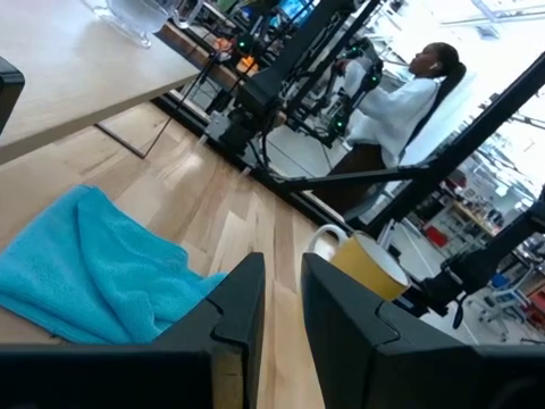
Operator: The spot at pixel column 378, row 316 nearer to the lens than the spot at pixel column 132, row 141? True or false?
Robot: True
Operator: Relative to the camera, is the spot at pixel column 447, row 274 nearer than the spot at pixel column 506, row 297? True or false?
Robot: True
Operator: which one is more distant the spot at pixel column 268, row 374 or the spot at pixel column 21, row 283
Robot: The spot at pixel column 268, row 374
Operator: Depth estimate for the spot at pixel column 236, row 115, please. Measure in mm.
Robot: 747 mm
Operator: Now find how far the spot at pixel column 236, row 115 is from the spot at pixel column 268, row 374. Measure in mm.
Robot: 528 mm
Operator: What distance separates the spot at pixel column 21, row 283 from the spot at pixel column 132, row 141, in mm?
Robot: 339 mm
